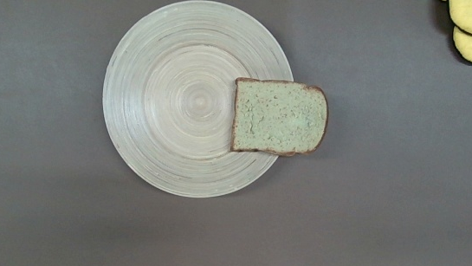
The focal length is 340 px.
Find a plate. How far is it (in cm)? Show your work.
Pixel: (174, 131)
Edge pixels: (175, 194), (213, 2)
Size in pixels = sqrt((213 - 175)^2 + (194 - 2)^2) = 196 px
Physical size ≈ 30.6 cm
Depth = focal length * physical size / size in pixels = 340 * 30.6 / 196 = 53.1 cm
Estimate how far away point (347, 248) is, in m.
0.581
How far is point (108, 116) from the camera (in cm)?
53.2
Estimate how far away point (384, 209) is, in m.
0.569
